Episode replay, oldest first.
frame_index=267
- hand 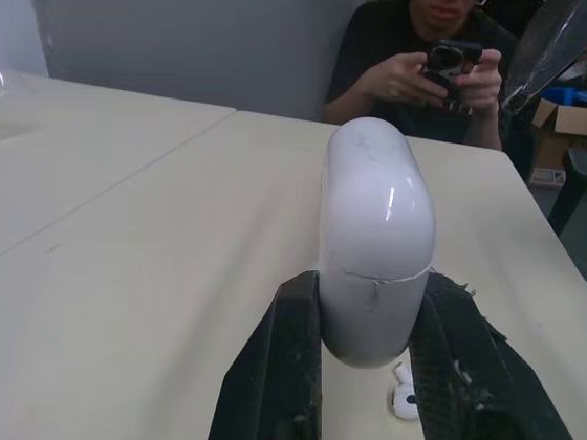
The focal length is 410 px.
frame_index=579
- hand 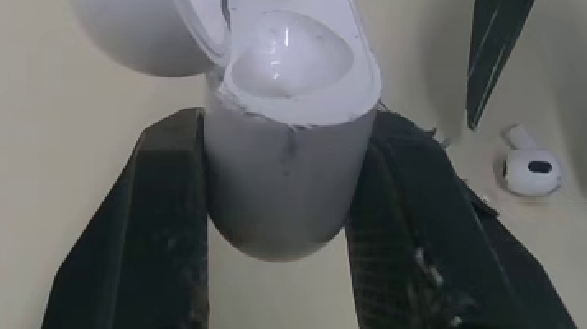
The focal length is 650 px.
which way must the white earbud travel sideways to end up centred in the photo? left
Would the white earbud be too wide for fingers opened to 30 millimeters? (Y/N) N.
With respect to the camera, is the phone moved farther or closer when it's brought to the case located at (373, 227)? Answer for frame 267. closer
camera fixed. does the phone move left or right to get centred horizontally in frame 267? left
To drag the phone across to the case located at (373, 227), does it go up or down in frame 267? down
